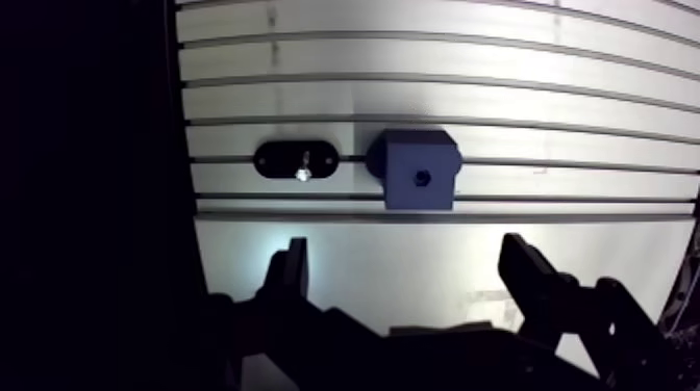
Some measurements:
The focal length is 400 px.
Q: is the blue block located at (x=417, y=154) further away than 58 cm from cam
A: no
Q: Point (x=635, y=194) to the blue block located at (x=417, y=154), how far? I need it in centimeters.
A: approximately 37.1 cm
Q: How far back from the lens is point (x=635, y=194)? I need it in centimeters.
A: approximately 47.2 cm
